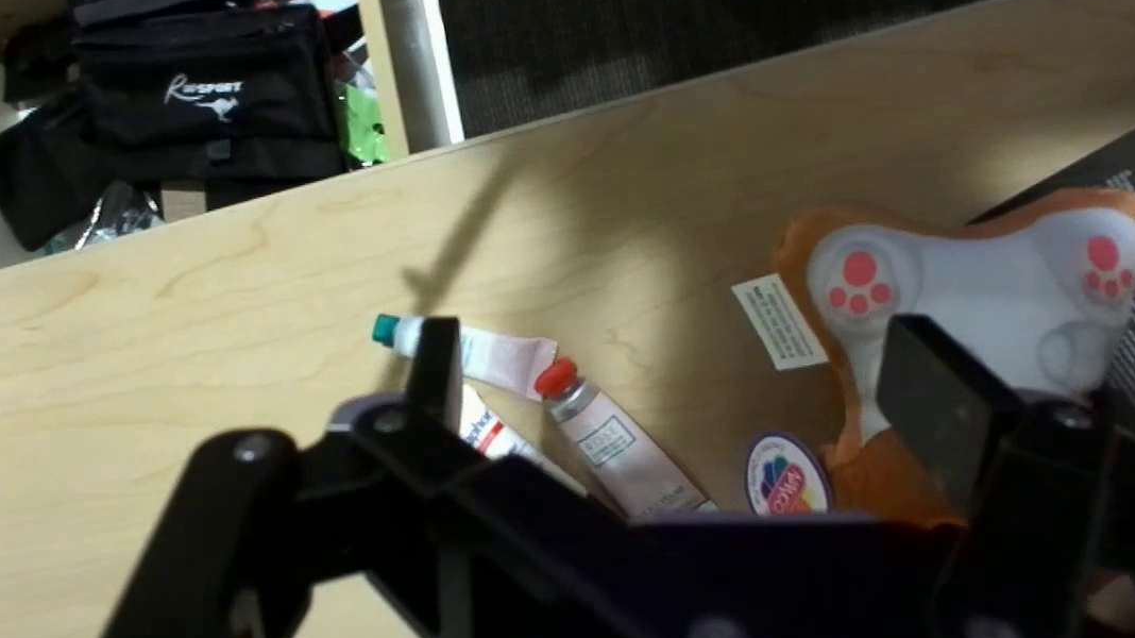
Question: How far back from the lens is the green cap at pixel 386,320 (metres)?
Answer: Around 0.297 m.

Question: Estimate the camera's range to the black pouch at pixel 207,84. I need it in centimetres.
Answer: Around 49.0 cm.

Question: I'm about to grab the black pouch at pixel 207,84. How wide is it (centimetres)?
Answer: Around 10.4 cm.

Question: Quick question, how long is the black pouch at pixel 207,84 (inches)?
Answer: Around 6.3 in.

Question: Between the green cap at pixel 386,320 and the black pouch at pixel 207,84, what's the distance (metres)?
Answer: Around 0.278 m.

